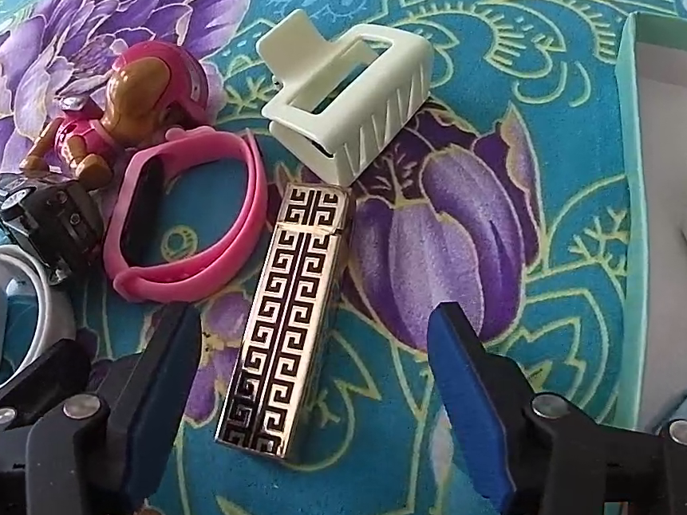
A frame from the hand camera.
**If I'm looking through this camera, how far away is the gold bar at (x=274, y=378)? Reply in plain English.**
It's roughly 11.8 centimeters from the lens.

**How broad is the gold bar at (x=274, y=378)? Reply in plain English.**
Just about 2.2 centimeters.

